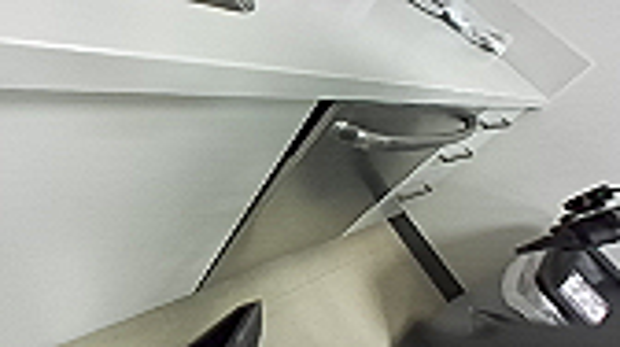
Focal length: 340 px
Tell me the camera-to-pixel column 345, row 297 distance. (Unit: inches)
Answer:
About 53.0 inches
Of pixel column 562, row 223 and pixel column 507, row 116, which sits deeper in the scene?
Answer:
Pixel column 507, row 116
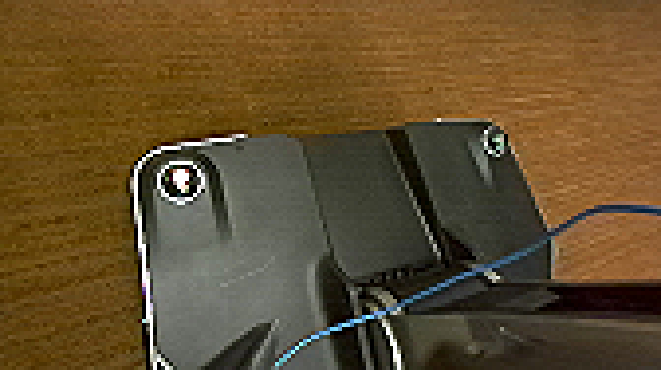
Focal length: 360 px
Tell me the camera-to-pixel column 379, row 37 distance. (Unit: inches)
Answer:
About 35.1 inches
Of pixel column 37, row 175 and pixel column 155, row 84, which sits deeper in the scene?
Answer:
Pixel column 155, row 84
